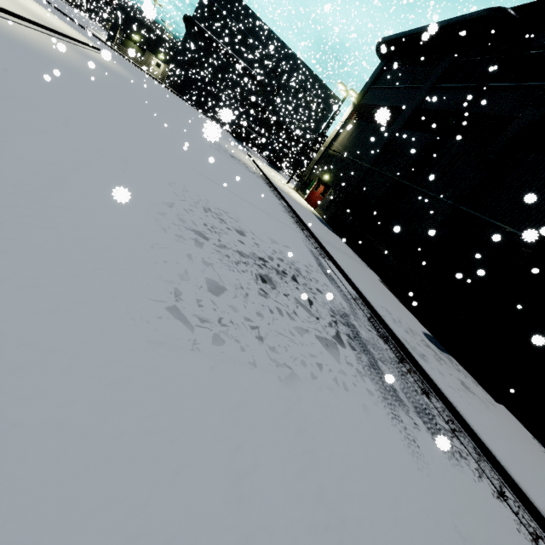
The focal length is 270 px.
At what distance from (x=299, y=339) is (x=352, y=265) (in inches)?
349

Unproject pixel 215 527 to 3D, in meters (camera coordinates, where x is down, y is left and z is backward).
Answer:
(1.86, 0.41, -1.99)

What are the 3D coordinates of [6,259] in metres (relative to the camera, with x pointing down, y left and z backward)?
(-0.13, 2.64, -2.70)

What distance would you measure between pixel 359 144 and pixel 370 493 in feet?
76.7

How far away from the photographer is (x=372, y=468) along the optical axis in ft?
11.2

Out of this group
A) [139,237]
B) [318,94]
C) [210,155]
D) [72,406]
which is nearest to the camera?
[72,406]

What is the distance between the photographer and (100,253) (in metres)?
3.58

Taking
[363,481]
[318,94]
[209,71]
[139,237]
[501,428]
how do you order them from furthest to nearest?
[318,94] > [209,71] > [501,428] > [139,237] > [363,481]

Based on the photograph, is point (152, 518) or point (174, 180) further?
point (174, 180)

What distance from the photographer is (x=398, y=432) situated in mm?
4410

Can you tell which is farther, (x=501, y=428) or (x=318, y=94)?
(x=318, y=94)

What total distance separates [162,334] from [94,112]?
29.4ft

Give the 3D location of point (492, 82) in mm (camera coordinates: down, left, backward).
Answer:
(-9947, -11505, -14242)

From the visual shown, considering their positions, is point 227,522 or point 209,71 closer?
point 227,522

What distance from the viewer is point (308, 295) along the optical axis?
6934 mm

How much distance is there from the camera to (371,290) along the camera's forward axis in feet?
35.4

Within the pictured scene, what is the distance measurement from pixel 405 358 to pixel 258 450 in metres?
5.99

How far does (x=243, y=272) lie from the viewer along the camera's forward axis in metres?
5.70

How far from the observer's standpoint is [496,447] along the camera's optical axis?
18.7 feet

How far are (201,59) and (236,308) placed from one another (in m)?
49.3

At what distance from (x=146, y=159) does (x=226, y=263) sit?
4713 millimetres

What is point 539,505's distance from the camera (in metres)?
4.67

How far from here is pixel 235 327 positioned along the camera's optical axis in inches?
159
